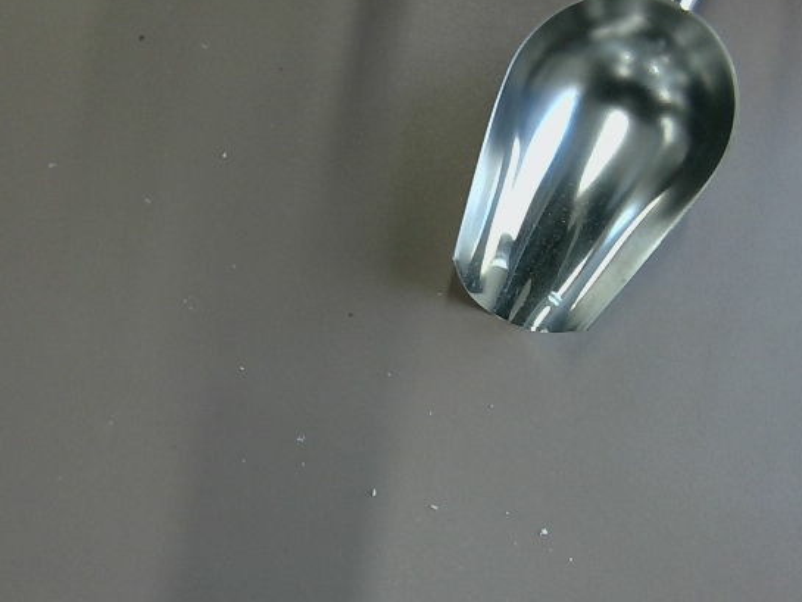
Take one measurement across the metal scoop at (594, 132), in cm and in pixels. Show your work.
Actual span ≈ 9.3 cm
Edge pixels: (499, 96), (710, 176)
Apparent span = sqrt((710 - 499)^2 + (176 - 96)^2) = 226 px
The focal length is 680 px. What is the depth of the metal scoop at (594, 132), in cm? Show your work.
Distance = focal length * actual span / apparent span = 680 * 9.3 / 226 = 28.0 cm
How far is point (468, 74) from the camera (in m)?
0.32
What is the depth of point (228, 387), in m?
0.32
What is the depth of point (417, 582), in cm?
31.3
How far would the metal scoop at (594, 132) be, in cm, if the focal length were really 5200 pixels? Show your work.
Distance = focal length * actual span / apparent span = 5200 * 9.3 / 226 = 214.0 cm
